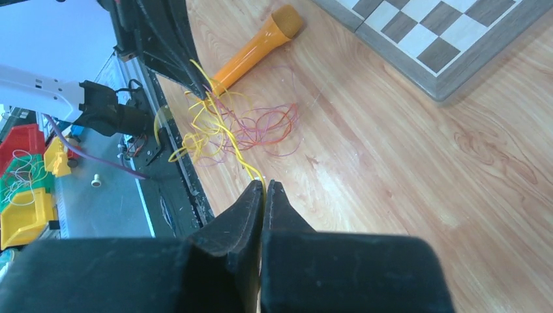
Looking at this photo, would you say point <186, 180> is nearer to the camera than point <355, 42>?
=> No.
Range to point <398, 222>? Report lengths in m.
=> 0.327m.
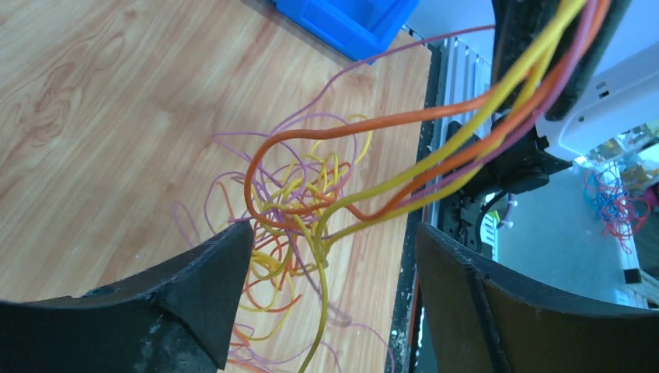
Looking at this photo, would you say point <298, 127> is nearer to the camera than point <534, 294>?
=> No.
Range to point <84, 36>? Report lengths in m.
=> 0.299m.
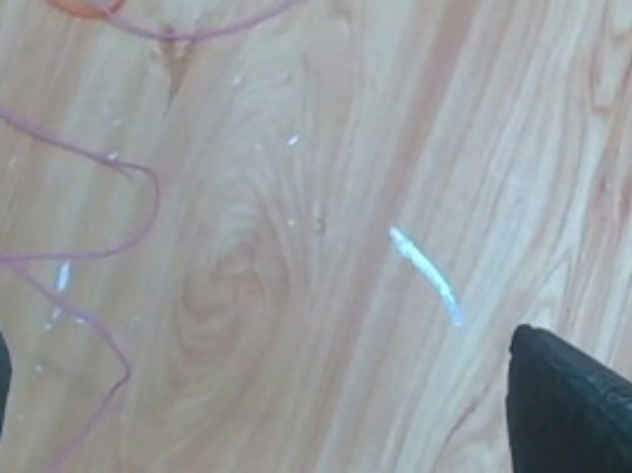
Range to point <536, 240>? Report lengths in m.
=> 0.311m.
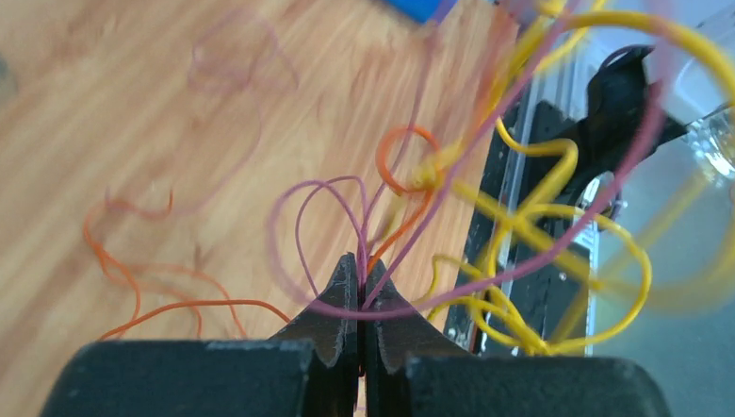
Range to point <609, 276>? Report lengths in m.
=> 0.456m.
